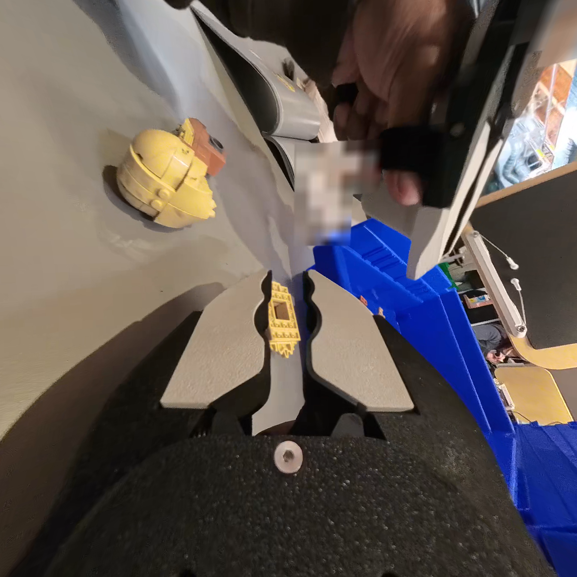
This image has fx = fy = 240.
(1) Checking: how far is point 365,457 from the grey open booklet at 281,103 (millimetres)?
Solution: Around 338 millimetres.
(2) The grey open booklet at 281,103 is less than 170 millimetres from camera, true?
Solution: no
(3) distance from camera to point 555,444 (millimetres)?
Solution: Roughly 307 millimetres from the viewpoint.
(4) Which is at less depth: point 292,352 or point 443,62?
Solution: point 443,62
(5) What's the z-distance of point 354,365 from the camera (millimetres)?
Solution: Estimated at 75 millimetres.
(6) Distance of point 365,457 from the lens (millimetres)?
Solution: I'd estimate 50 millimetres.
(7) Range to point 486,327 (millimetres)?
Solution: That's 1909 millimetres.
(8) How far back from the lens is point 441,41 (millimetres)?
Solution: That's 123 millimetres.
